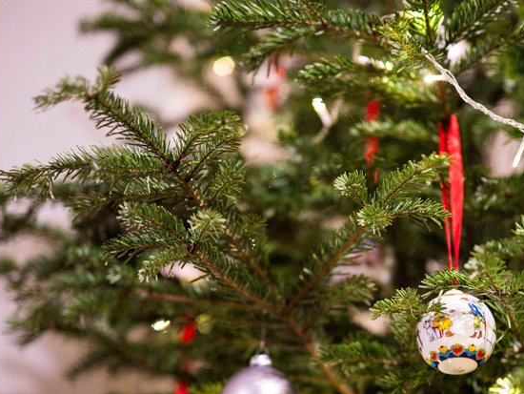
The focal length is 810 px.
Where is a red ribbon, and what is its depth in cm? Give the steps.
Position in the image: (453, 189)
Opposite edges: (451, 114), (454, 267)
Span in the image = √((454 − 451)² + (267 − 114)²) = 153 px
Physical span ≈ 13.3 cm
Distance = focal length × physical span / span in the image = 810 × 13.3 / 153 = 70.4 cm
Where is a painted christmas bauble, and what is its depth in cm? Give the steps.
Position in the image: (456, 334)
Opposite edges: (440, 371), (473, 297)
Span in the image = √((473 − 440)² + (371 − 297)²) = 81 px
Physical span ≈ 6.3 cm
Distance = focal length × physical span / span in the image = 810 × 6.3 / 81 = 63.0 cm
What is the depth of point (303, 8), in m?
0.68
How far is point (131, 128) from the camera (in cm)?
60.9
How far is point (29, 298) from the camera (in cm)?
87.5
